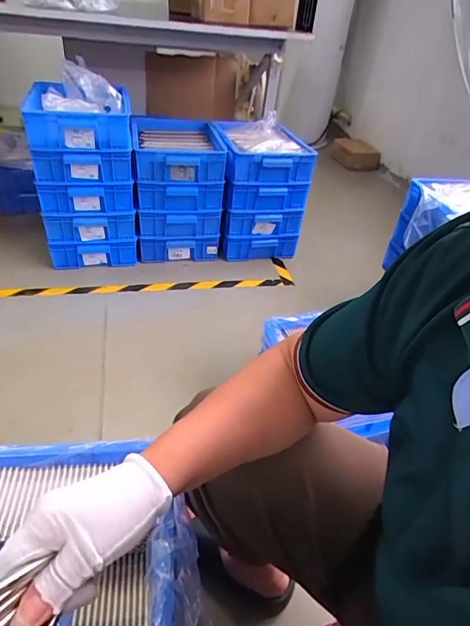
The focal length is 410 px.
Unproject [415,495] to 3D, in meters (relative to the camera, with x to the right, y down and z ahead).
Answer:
(0.114, 0.116, 0.262)

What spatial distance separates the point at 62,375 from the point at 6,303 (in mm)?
302

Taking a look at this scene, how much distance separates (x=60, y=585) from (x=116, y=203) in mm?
1223

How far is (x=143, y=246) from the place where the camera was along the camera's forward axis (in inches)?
56.88

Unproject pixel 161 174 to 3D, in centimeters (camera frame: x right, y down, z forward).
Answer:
(-23.1, -43.7, 130.5)

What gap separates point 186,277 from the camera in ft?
4.842

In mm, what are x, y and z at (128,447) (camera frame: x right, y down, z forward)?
(-151, 192, 590)

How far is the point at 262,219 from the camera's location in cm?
148.7

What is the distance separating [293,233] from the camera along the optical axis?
61.22 inches

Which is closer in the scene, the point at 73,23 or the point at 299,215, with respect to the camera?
the point at 73,23

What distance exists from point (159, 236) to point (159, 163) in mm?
255

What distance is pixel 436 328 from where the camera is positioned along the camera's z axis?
0.265 meters

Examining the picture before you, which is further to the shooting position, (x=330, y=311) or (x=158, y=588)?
(x=158, y=588)

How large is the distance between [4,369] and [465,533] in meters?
1.431

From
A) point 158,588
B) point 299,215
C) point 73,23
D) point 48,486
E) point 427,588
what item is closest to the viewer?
point 427,588

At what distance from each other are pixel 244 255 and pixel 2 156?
978mm

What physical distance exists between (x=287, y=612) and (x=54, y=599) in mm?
597

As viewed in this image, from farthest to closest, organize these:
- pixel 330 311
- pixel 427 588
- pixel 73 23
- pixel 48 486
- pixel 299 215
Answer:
1. pixel 299 215
2. pixel 73 23
3. pixel 48 486
4. pixel 330 311
5. pixel 427 588

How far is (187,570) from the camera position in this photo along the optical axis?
504mm

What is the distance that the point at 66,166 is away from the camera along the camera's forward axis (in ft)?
3.995

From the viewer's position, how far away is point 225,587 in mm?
713

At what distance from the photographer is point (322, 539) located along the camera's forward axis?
416 mm

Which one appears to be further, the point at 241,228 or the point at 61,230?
the point at 241,228
